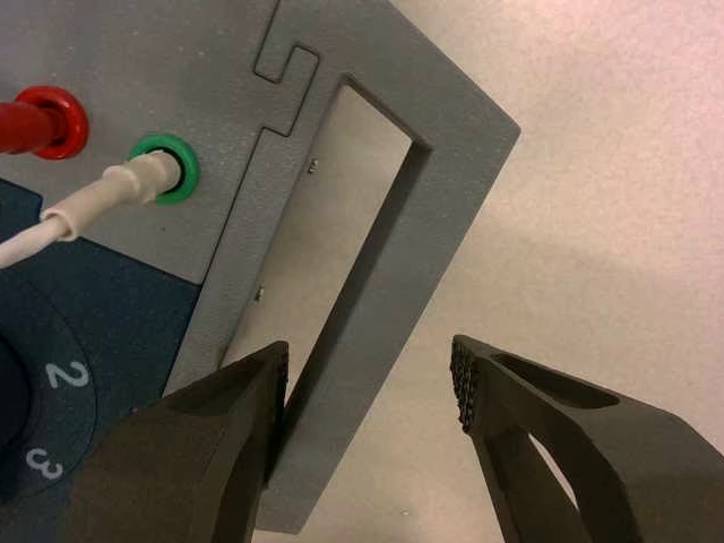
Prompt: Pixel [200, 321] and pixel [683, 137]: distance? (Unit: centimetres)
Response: Approx. 18.0 centimetres.

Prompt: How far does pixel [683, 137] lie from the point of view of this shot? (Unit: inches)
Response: Approx. 7.1 inches.

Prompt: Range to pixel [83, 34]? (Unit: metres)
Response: Approx. 0.097 metres.

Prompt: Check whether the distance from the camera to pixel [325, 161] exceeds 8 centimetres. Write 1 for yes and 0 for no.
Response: 1

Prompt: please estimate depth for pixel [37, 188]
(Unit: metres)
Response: Approx. 0.105 metres.

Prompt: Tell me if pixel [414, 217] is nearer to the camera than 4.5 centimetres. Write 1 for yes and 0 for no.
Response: 0

